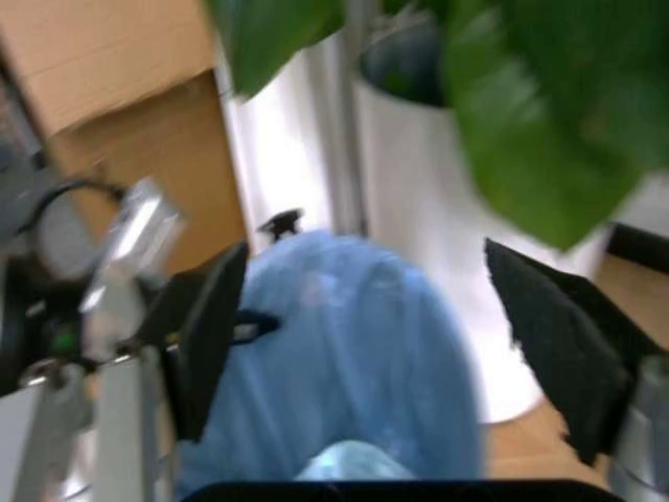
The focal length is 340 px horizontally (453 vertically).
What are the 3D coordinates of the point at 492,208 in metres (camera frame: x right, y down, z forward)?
(0.138, -0.029, 0.286)

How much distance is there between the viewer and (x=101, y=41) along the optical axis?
598 millimetres

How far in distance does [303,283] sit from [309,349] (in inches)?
2.04

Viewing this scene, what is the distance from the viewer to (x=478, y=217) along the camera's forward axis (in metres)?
0.39

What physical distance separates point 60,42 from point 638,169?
778mm

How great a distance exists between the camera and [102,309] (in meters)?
0.25

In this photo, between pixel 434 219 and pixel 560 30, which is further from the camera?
pixel 434 219

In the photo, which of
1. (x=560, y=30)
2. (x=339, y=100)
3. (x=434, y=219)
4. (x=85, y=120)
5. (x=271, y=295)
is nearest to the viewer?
(x=560, y=30)

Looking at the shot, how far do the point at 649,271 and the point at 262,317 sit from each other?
845 mm

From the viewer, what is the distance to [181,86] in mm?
734

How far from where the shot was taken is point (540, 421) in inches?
21.75

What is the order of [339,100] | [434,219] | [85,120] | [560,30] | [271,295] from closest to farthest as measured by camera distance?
[560,30] < [271,295] < [434,219] < [85,120] < [339,100]

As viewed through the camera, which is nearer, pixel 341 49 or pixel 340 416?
pixel 340 416

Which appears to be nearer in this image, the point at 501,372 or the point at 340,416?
the point at 340,416

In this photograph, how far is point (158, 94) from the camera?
70.9 cm

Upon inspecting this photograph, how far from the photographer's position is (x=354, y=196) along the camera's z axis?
0.88 meters

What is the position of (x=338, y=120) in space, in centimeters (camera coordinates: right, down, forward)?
(1.8, -22.1, 75.1)

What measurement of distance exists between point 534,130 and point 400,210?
21.3cm

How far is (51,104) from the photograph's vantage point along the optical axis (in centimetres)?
56.1

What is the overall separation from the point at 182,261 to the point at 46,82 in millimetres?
380

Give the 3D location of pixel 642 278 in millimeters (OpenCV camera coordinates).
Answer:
(661, 40, 705)

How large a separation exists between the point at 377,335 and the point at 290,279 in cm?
9.1

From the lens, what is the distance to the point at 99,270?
25.4 centimetres
